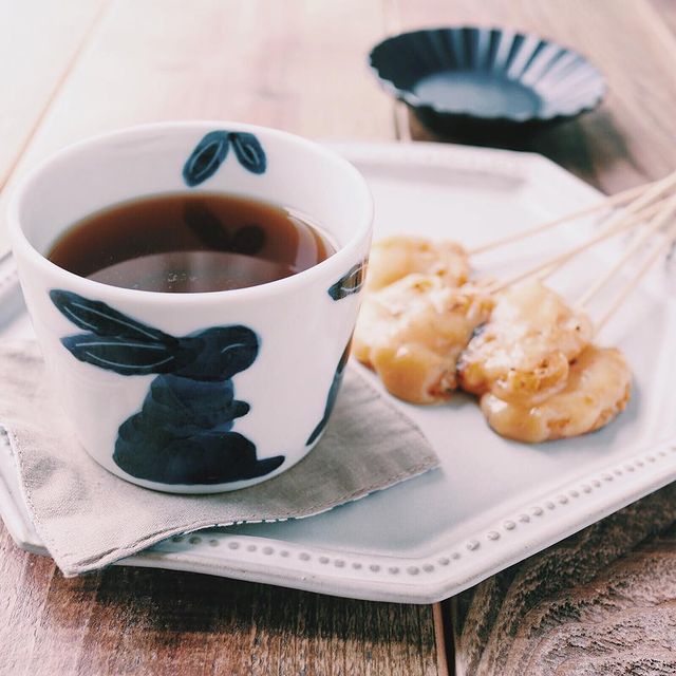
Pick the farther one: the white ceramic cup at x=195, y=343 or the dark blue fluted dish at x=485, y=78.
The dark blue fluted dish.

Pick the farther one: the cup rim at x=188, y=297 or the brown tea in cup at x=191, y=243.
The brown tea in cup.

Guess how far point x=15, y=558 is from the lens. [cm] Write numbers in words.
Twenty-eight centimetres.

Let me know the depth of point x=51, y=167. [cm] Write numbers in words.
Twenty-nine centimetres.

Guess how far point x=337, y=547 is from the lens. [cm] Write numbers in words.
Twenty-eight centimetres.

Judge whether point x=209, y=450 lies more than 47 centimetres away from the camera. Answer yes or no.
No.

